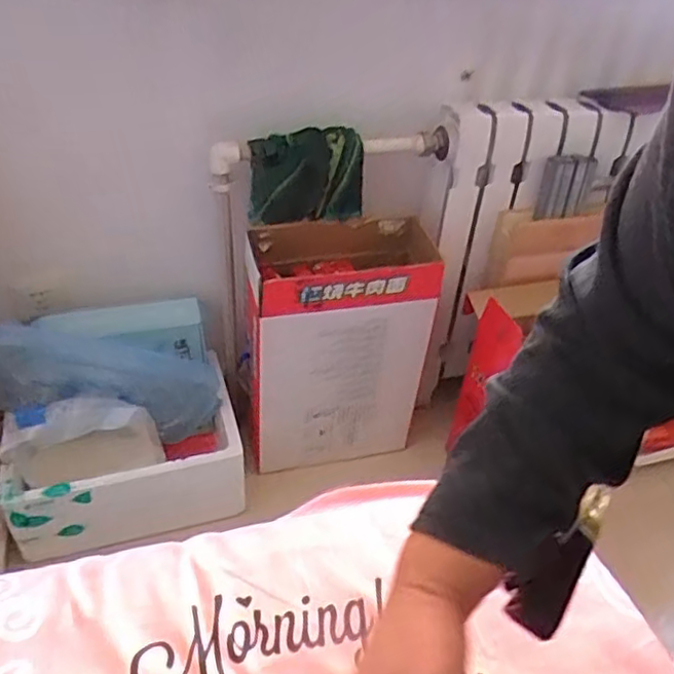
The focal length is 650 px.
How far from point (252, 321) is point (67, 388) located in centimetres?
34.3

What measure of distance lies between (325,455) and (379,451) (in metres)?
0.133

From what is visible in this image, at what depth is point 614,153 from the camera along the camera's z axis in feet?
3.947

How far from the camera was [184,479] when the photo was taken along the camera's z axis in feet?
3.738

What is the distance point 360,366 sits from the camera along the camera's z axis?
46.69 inches

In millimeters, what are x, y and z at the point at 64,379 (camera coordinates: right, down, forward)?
(-466, 73, 1113)

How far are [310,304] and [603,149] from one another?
620 mm

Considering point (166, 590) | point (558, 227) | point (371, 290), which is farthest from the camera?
point (558, 227)

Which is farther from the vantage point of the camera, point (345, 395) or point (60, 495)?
point (345, 395)

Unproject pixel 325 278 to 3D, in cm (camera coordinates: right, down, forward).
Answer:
(-1.9, -9.1, 102.6)

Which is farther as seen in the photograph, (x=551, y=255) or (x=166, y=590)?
(x=551, y=255)

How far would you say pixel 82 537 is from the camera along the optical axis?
1.153 meters

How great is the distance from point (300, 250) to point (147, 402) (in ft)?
1.266

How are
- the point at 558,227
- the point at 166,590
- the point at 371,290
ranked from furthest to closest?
the point at 558,227 → the point at 371,290 → the point at 166,590

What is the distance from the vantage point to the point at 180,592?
2.006 ft

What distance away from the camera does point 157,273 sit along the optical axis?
140.9 centimetres

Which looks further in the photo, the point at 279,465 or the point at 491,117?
the point at 279,465

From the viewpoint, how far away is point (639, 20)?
122.9 cm

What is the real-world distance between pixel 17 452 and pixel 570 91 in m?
1.159

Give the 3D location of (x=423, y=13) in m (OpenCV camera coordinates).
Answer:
(0.128, -0.477, 0.963)

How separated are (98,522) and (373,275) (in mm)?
646

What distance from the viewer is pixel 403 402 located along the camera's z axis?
4.402 feet

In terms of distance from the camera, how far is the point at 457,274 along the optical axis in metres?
1.287
